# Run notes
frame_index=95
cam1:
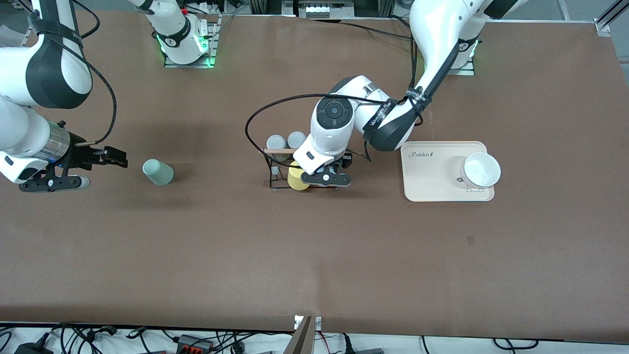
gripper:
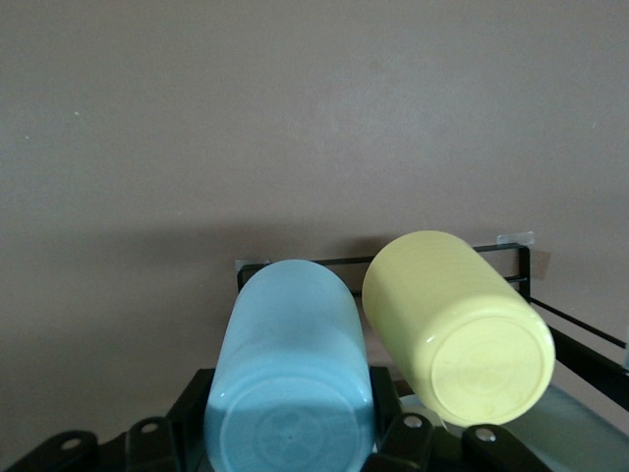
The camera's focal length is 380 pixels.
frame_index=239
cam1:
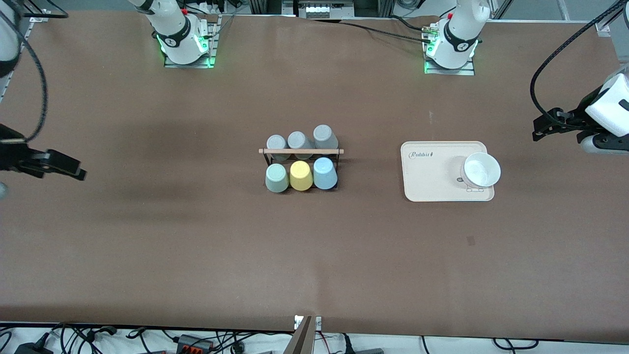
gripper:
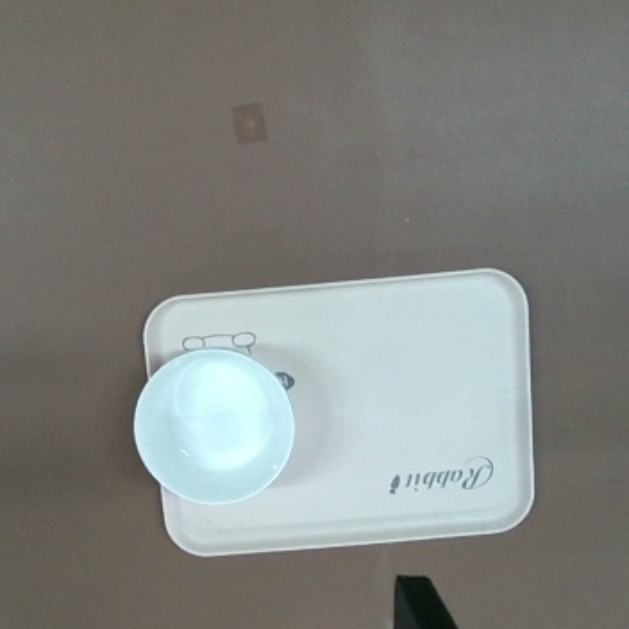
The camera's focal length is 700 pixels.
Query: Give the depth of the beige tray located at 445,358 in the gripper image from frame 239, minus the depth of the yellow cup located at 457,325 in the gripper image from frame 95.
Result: 41.5 cm.
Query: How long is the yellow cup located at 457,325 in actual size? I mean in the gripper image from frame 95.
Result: 9.6 cm.
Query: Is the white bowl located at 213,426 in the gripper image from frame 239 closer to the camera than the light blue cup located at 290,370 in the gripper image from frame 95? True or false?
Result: False.
